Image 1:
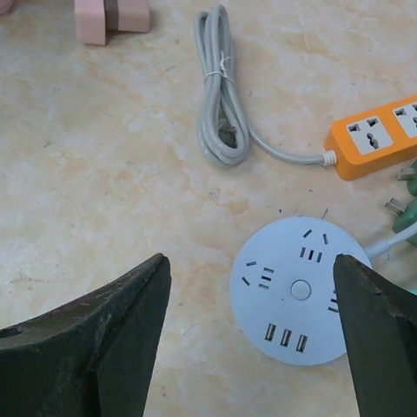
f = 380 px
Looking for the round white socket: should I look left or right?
right
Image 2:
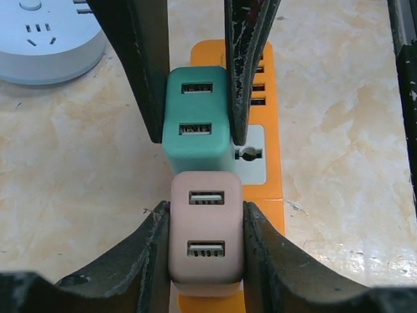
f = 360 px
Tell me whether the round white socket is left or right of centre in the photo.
left
